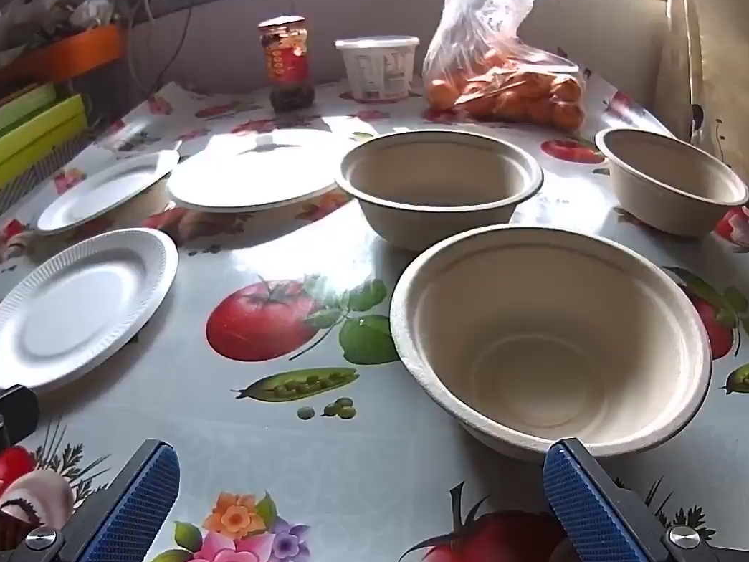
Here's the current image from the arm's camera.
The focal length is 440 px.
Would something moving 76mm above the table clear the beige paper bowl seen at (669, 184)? Yes
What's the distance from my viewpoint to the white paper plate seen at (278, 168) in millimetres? Roughly 406mm
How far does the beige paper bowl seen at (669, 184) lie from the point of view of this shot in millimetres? Roughly 300mm
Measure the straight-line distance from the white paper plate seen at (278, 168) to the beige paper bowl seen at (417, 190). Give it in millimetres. Roughly 161mm
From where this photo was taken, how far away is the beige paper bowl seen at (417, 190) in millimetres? Roughly 312mm
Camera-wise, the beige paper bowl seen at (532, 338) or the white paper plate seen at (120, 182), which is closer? The beige paper bowl
